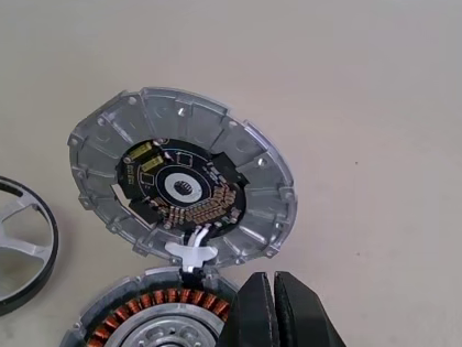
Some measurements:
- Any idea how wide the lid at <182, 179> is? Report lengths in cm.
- Approx. 9.0 cm.
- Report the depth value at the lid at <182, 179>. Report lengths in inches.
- Approx. 6.7 in.
